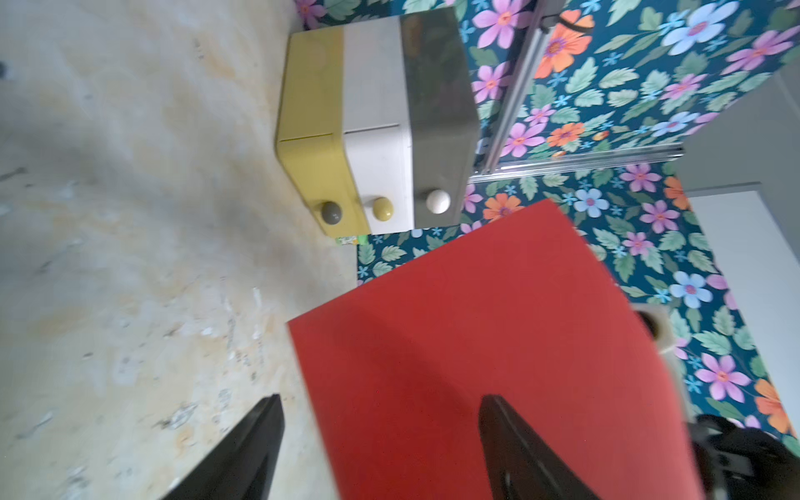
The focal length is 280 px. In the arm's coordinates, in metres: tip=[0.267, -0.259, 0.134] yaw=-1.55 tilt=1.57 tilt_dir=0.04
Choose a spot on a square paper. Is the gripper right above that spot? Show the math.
Square paper: pixel (498, 346)
Going straight down, the gripper lands at: (50, 441)
Gap right in the picture ≈ 0.001 m
Gap up in the picture ≈ 0.022 m
Picture right, in the arm's axes = (cos(yaw), sin(yaw)) = (cos(-1.55), sin(-1.55)) = (0.021, -1.000)
Picture up, in the arm's axes = (-sin(yaw), cos(yaw)) = (1.000, 0.021)
Move = gap right · picture right + gap up · picture up = 0.001 · (0.021, -1.000) + 0.022 · (1.000, 0.021) = (0.022, -0.001) m
New position = tip + move = (0.267, -0.259) + (0.022, -0.001) = (0.289, -0.260) m
Length of the move = √(0.022² + (-0.001)²) = 0.022 m
Lined up (within 0.02 m)? 0.022 ≥ 0.02, so no
